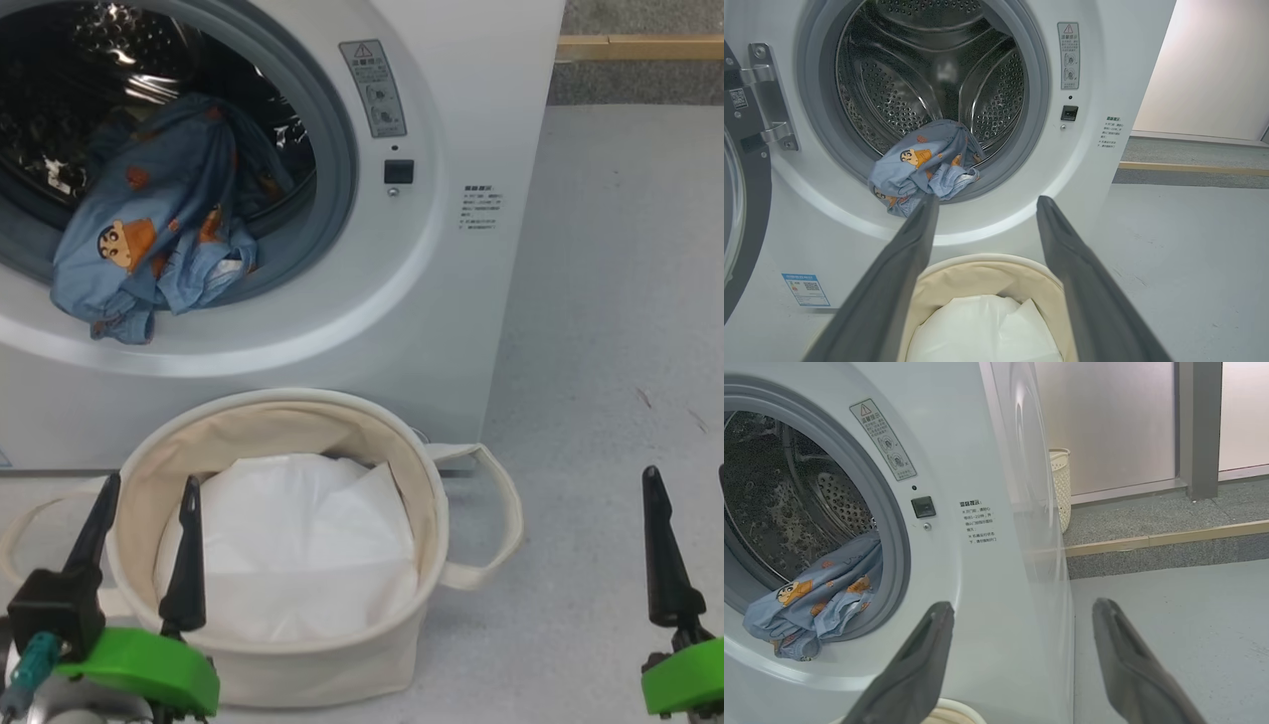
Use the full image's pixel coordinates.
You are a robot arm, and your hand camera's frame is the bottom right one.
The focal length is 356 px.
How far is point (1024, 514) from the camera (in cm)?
40.6
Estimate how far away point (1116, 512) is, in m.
1.244
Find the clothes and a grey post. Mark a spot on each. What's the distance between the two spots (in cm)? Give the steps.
Clothes: at (815, 604), depth ~ 49.1 cm
Grey post: at (1198, 397), depth ~ 105.4 cm
Difference in the image plane ~ 98.8 cm
Depth difference = 105.4 - 49.1 = 56.3 cm
Straight-line distance = sqrt(difference in the image plane**2 + depth difference**2) = sqrt(98.8**2 + 56.3**2) = 113.7 cm
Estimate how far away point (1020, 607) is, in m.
0.423
